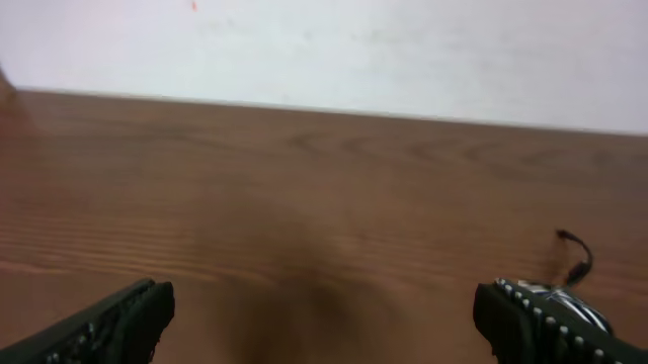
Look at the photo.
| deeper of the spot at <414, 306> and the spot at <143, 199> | The spot at <143, 199> |
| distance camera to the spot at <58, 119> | 53.1cm |
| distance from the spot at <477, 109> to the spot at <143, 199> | 57.5cm |
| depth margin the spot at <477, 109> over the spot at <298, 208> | 17.4cm |
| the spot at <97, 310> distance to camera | 6.9cm |
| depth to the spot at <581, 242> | 43.5cm |
